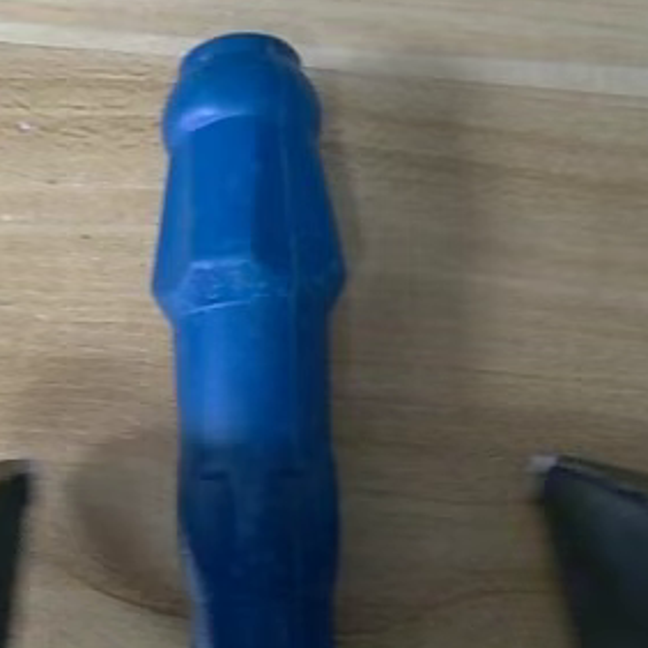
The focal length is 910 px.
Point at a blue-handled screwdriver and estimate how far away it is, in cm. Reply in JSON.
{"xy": [247, 279], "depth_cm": 9.9}
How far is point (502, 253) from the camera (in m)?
0.12
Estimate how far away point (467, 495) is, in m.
0.11
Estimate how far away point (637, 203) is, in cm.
11.7
